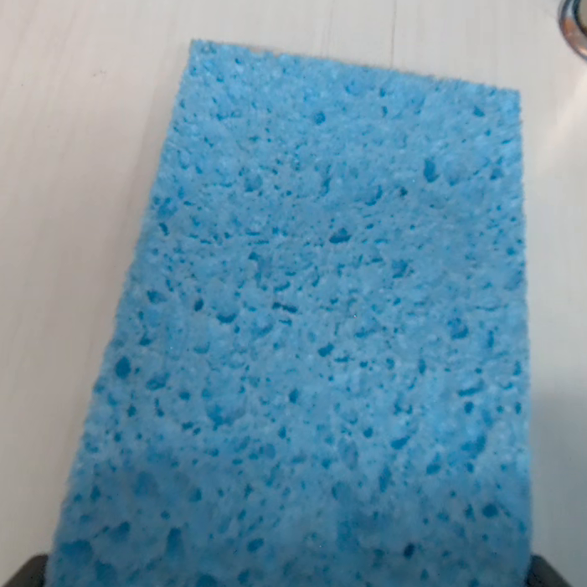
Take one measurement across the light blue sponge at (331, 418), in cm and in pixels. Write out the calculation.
Actual size ≈ 7.6 cm
Endpoints: (95, 383), (530, 449)
Size in pixels = √((530 − 95)² + (449 − 383)²) = 440 px
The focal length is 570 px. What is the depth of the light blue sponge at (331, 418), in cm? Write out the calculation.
Distance = focal length × actual size ÷ size in pixels = 570 × 7.6 ÷ 440 = 9.8 cm
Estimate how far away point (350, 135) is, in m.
0.12
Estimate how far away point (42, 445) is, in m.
0.11
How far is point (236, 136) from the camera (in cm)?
11.9
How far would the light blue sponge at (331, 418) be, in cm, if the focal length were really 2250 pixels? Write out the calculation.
Distance = focal length × actual size ÷ size in pixels = 2250 × 7.6 ÷ 440 = 38.9 cm
